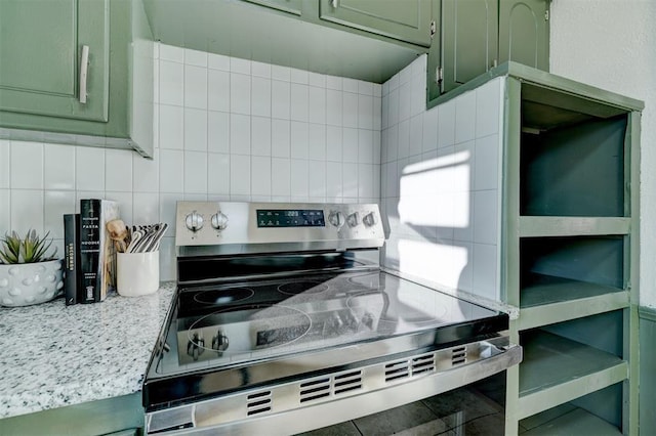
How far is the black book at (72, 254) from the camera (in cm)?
89.6
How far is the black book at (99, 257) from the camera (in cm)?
90.9
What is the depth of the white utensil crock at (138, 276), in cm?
96.5
